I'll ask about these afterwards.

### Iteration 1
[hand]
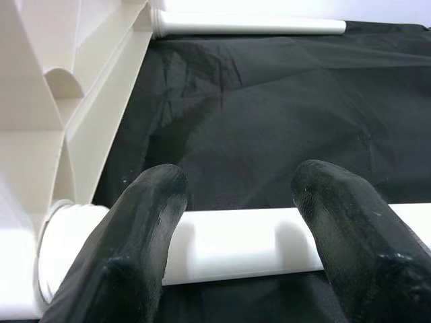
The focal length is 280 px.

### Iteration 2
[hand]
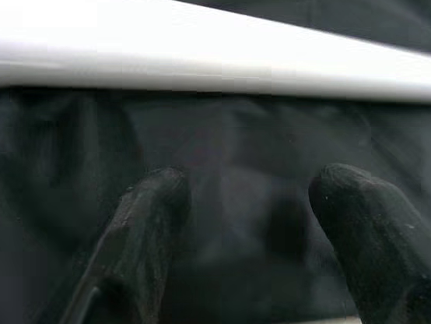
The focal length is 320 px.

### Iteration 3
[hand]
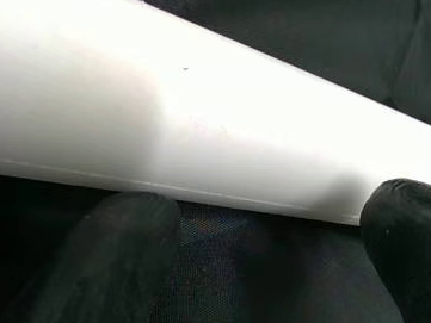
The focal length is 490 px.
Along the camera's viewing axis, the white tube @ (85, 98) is 3.1 in out.
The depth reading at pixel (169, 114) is 3.4 in.
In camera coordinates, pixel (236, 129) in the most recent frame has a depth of 3.7 in.
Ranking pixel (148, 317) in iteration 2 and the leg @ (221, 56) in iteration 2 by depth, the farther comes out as the leg @ (221, 56) in iteration 2.
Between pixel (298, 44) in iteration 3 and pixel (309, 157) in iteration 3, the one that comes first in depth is pixel (309, 157) in iteration 3.
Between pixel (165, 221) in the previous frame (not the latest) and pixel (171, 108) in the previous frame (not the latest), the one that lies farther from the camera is pixel (171, 108) in the previous frame (not the latest).
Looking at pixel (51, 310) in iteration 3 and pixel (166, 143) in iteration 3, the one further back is pixel (166, 143) in iteration 3.
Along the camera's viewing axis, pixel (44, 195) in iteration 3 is 3.7 in out.
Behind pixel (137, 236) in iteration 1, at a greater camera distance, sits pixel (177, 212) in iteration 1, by 1.2 in.
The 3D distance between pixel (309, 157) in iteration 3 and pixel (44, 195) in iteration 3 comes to 2.1 in.
